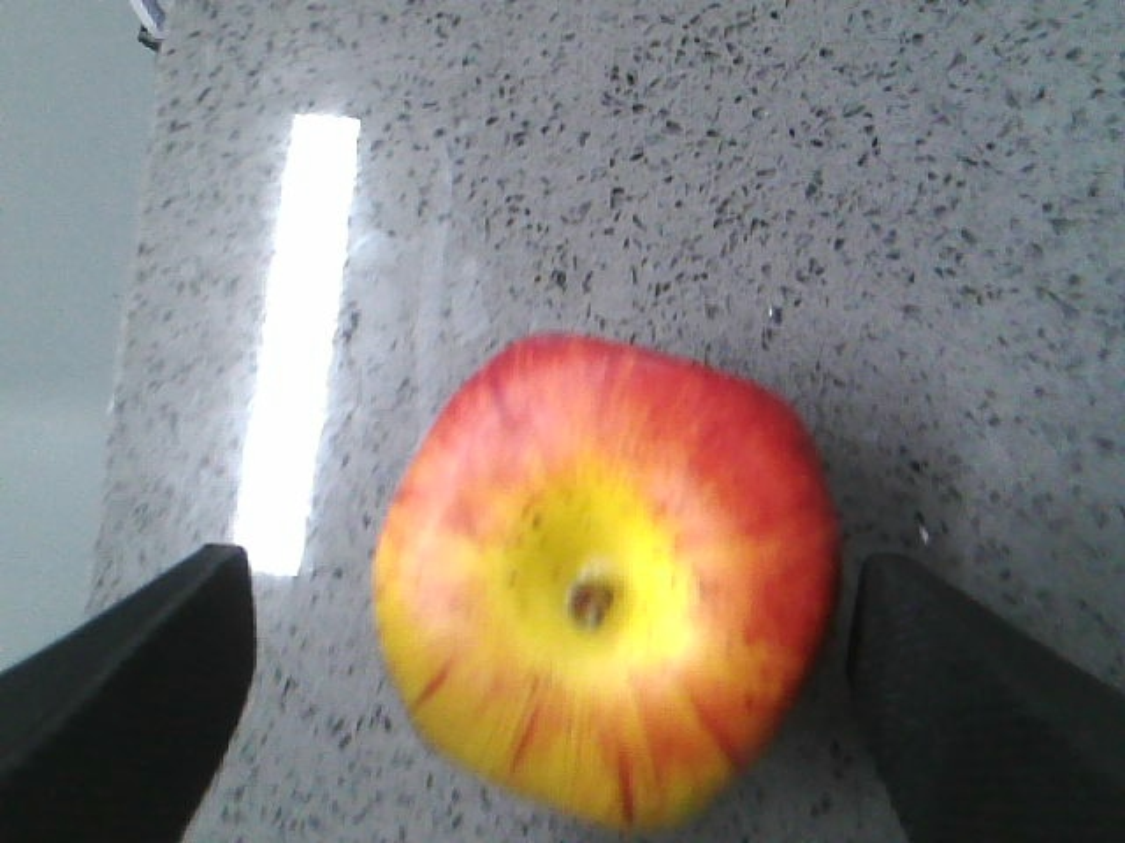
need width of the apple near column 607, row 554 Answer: about 2.5 in
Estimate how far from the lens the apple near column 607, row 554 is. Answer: about 4.5 in
